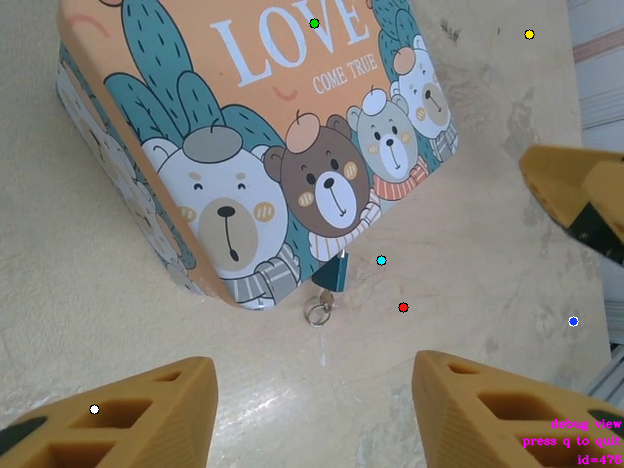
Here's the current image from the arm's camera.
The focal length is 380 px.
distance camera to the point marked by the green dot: 0.170m
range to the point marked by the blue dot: 0.498m
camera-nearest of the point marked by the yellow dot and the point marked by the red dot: The point marked by the red dot
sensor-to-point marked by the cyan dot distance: 0.292m
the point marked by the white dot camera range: 0.069m
